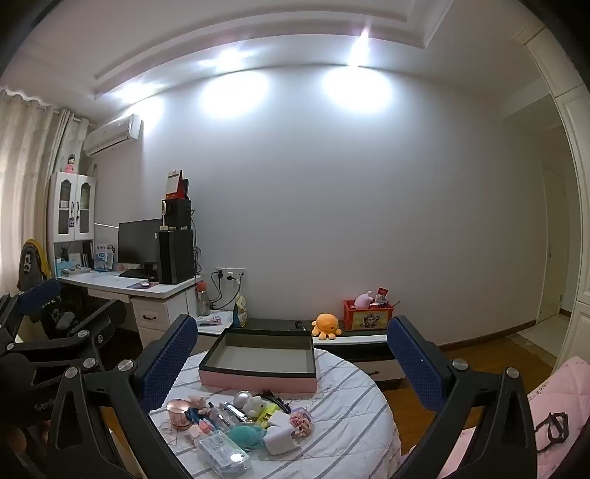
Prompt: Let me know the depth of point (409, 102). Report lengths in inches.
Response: 58.0 in

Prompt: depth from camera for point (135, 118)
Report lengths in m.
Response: 1.568 m

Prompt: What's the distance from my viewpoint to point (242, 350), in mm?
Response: 654 mm

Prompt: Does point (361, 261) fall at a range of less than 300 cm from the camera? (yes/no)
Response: yes

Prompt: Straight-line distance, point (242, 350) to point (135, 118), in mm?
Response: 2329 mm

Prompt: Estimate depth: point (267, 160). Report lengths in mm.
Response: 1615 mm

